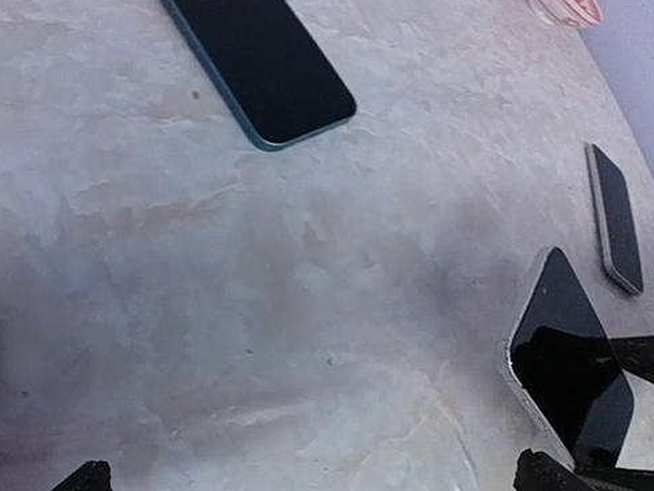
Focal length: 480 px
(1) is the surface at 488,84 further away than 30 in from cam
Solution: No.
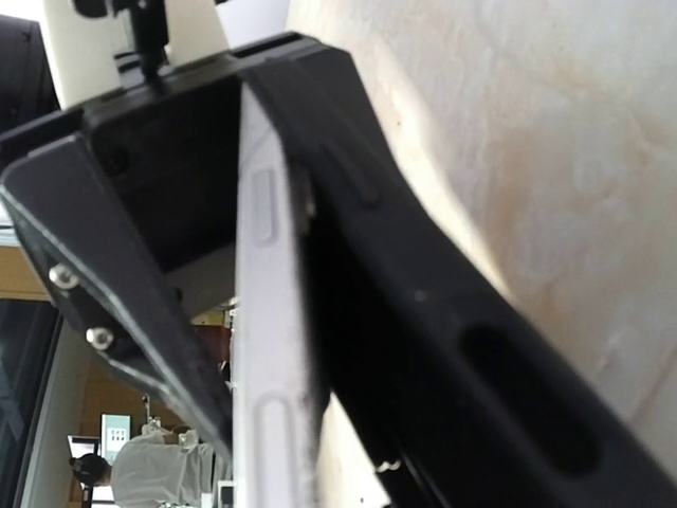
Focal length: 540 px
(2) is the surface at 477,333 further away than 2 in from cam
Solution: Yes.
